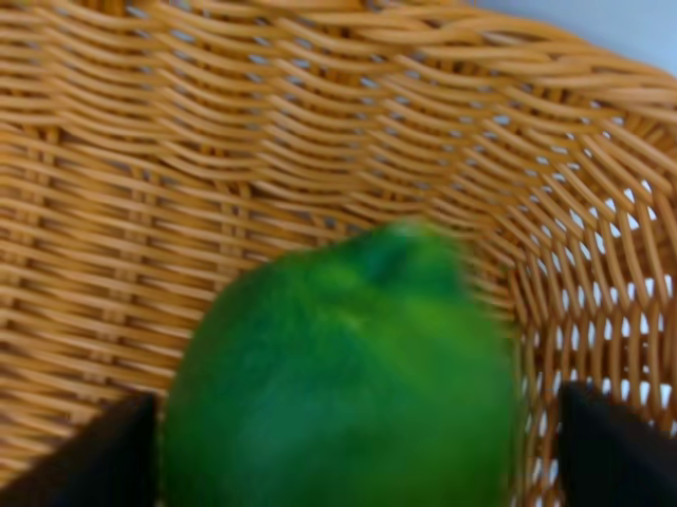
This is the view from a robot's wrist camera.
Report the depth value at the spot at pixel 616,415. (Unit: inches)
Maybe 4.0 inches.

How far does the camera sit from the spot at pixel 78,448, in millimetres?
I'd say 90 millimetres.

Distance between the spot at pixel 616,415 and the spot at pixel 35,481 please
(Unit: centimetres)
8.5 centimetres or so.

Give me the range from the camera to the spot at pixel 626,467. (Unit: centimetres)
9.8 centimetres.

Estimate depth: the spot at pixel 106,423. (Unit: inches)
Estimated at 3.9 inches.

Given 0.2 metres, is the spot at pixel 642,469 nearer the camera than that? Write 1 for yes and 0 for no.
1

